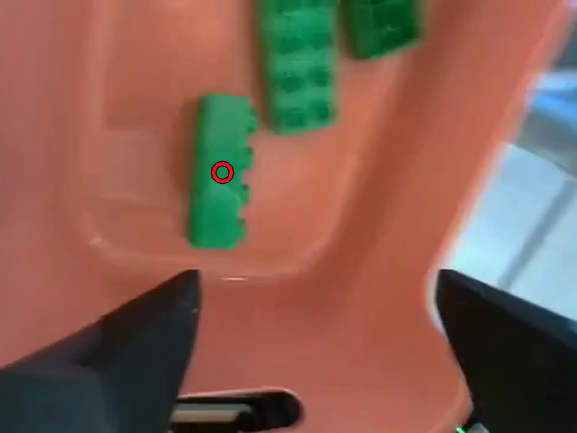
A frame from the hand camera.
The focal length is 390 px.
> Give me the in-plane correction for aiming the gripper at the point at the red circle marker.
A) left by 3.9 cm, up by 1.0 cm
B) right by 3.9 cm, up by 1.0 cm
A
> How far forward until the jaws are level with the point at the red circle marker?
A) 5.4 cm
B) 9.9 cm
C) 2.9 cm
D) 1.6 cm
B
